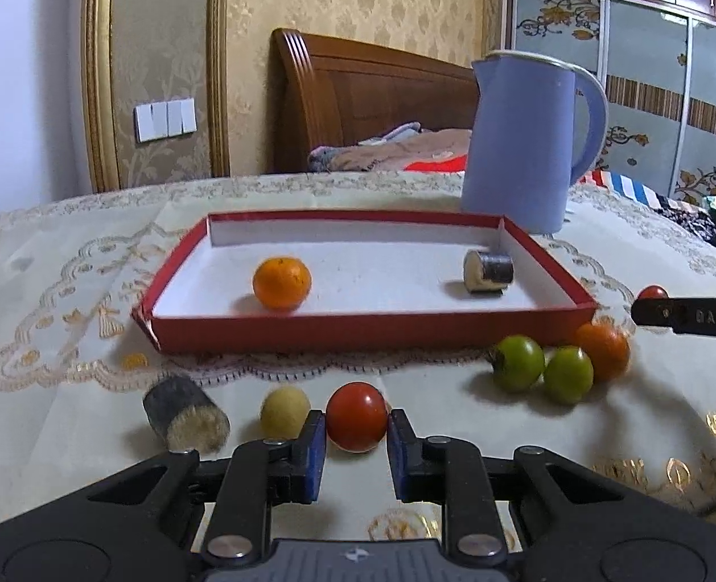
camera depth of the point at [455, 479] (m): 0.082
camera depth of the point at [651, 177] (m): 2.888
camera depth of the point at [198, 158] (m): 1.069
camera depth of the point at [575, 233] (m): 0.533
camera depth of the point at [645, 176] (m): 2.921
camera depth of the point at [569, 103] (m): 0.472
